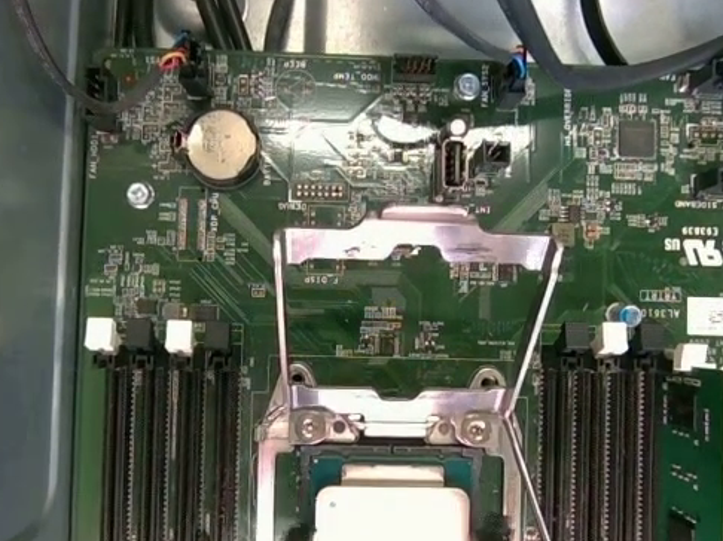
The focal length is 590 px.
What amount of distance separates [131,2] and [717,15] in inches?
7.56

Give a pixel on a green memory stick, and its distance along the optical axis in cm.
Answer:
(692, 491), 15.0 cm

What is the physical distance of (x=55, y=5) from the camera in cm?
15.9

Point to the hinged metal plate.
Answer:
(412, 245)

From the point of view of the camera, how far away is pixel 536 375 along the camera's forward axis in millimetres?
172

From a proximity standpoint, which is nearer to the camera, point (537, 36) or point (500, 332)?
point (537, 36)

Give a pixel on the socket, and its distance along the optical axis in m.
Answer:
(305,461), 0.162 m

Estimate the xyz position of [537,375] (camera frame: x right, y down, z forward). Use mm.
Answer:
(52, 31, 172)

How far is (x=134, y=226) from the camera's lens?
172 mm

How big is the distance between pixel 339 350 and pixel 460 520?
5.7 centimetres

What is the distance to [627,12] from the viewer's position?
19.8 cm

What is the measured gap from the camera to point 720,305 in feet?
0.580

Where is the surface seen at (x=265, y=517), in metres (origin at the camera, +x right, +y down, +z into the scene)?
(-0.027, 0.070, 0.163)

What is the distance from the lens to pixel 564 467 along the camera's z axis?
0.550ft

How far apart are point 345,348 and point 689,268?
0.349 ft

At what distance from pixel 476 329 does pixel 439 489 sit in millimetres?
47

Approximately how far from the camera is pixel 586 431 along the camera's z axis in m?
0.168

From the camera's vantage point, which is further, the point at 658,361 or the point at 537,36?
the point at 658,361

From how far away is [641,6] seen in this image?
0.199m
